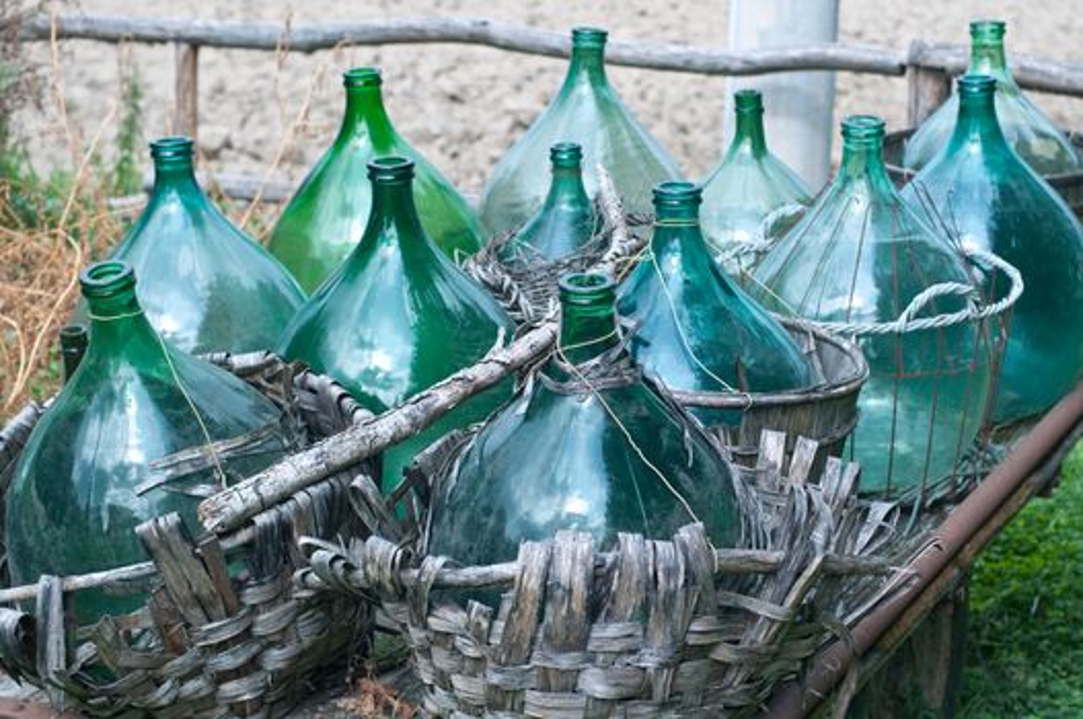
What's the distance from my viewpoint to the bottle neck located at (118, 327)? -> 10.4 feet.
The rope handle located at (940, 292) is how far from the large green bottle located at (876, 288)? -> 0.3 feet.
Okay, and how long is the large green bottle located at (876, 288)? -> 1.7 feet.
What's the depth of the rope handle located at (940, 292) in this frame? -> 12.4 feet.
